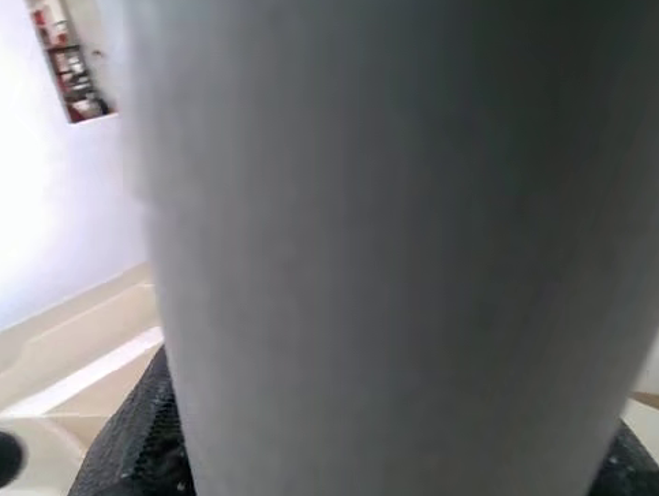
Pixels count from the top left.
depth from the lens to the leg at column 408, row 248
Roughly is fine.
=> 2 inches
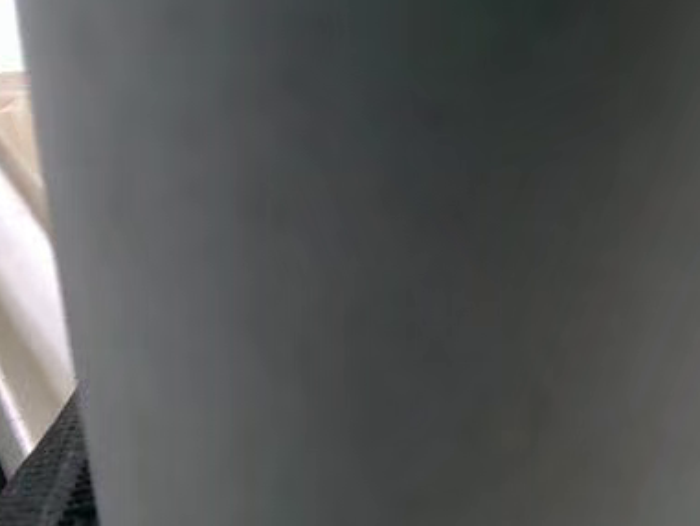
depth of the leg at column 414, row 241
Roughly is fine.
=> 2 inches
